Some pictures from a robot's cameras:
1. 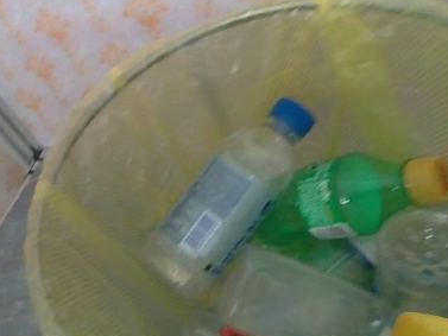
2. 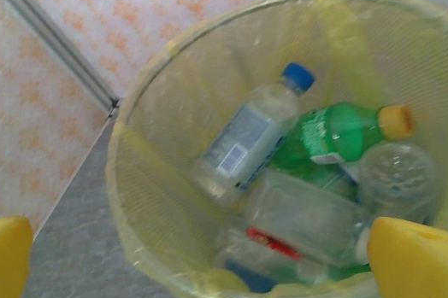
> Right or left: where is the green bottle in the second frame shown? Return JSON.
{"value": "right"}
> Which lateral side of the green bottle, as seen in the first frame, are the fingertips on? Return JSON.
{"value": "left"}
